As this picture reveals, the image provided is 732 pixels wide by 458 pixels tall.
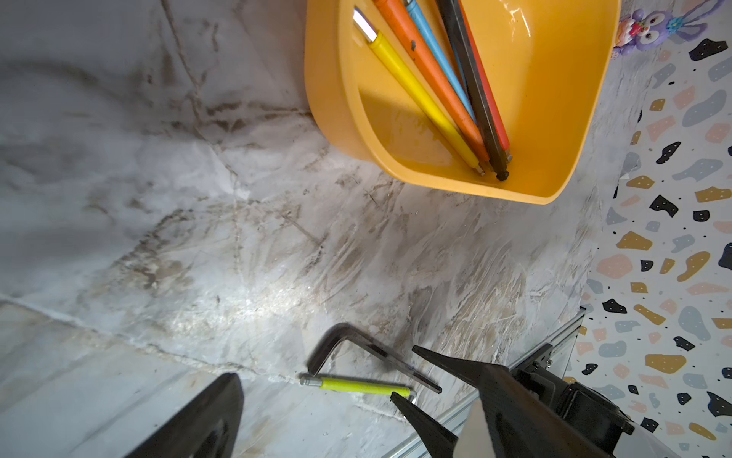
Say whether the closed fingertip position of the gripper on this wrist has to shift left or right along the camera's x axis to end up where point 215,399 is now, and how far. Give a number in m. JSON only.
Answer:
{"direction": "left", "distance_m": 0.045}

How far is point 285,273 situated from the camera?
0.550 feet

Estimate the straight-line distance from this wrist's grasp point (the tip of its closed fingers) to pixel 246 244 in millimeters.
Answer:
98

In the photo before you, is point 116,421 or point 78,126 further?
point 116,421

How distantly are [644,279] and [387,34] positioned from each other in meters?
0.77

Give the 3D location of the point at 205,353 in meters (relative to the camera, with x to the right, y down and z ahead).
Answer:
(-0.093, 0.063, 0.152)

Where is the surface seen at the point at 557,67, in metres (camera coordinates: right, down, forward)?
(0.170, -0.139, 0.222)

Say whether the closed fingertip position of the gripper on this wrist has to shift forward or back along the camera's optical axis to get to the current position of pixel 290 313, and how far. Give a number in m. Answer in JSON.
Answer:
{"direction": "forward", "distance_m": 0.082}

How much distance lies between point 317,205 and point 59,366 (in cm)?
14.2

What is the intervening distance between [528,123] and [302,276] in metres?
0.25

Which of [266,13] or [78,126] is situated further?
[266,13]

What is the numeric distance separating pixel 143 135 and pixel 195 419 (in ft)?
0.36

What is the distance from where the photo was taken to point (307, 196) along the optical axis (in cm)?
16.3

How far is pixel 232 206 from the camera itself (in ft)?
0.46

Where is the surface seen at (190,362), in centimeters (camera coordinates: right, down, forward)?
(-9.9, 6.7, 14.9)

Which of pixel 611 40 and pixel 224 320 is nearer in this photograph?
pixel 224 320

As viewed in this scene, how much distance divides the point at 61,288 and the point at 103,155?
0.06 metres

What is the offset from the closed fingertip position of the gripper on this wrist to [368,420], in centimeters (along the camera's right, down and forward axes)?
(0.6, 12.0, 16.2)

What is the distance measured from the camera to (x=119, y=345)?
0.418ft

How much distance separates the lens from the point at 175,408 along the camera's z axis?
150mm

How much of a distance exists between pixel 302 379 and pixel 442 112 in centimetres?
21.8

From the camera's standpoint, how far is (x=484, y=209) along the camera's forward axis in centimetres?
27.8

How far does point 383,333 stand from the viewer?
0.24m

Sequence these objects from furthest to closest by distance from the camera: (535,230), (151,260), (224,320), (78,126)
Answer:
(535,230) > (224,320) > (151,260) > (78,126)

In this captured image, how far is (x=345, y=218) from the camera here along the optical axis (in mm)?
183

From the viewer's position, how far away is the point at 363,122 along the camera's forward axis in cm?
9.9

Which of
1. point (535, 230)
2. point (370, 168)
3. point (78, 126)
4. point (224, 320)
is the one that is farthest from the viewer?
point (535, 230)
